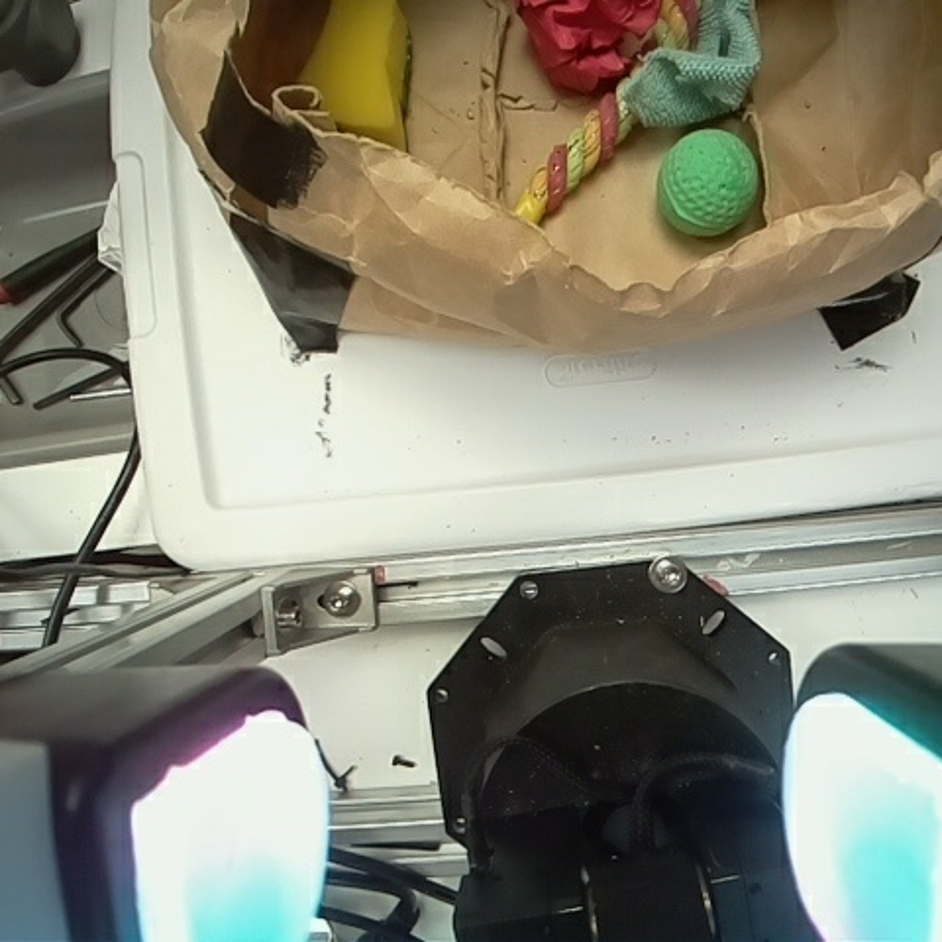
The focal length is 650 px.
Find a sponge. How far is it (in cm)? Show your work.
Location: (364, 67)
Edges: (303, 70), (409, 76)
Apparent span = sqrt((409 - 303)**2 + (76 - 70)**2) = 106 px
Real span ~ 4.2 cm
Distance = focal length * real span / apparent span = 650 * 4.2 / 106 = 25.8 cm
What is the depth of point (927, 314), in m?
0.273
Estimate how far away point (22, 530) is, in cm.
30.7
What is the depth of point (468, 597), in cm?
29.1
